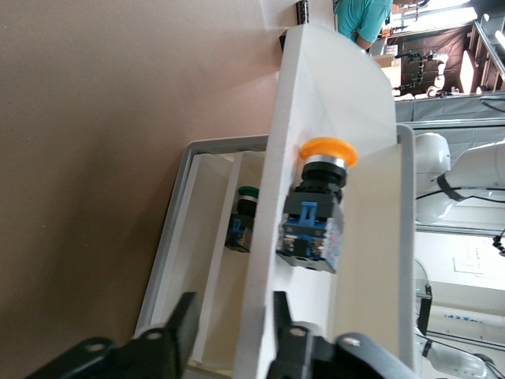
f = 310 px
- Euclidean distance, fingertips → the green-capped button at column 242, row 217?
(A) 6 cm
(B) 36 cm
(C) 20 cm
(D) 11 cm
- C
